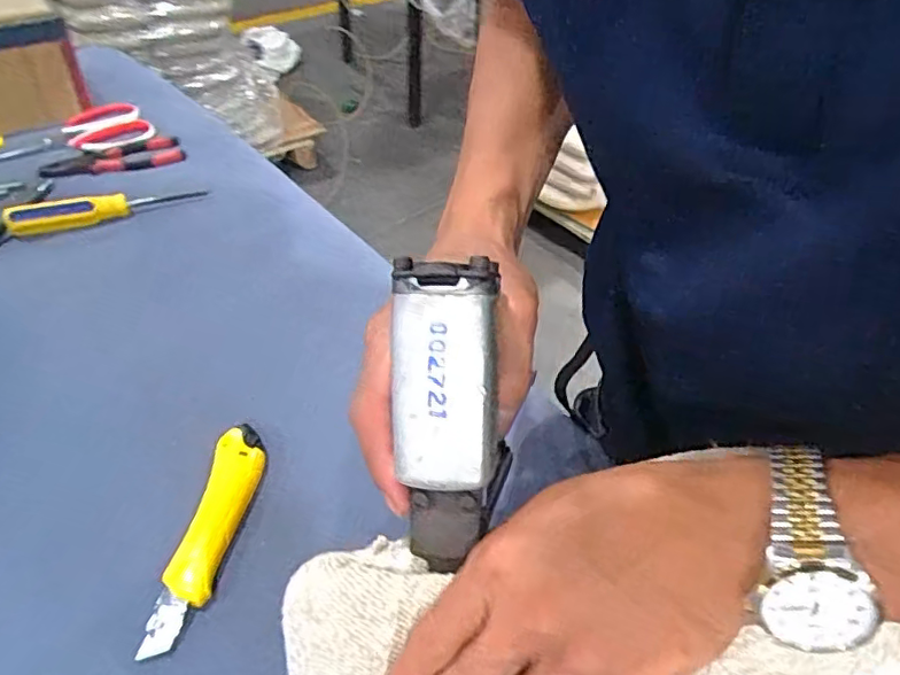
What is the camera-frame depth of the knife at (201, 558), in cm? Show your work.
Edges: (252, 427), (158, 656)
Real size across the view ~ 17.2 cm
Apparent size = sqrt((252 - 158)**2 + (656 - 427)**2) = 248 px
Focal length ~ 660 px
Distance = focal length * real size / apparent size = 660 * 17.2 / 248 = 45.8 cm
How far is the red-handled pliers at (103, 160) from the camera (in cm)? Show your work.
Edges: (38, 175), (181, 146)
Real size across the view ~ 16.8 cm
Apparent size = sqrt((181 - 38)**2 + (175 - 146)**2) = 146 px
Distance = focal length * real size / apparent size = 660 * 16.8 / 146 = 75.9 cm
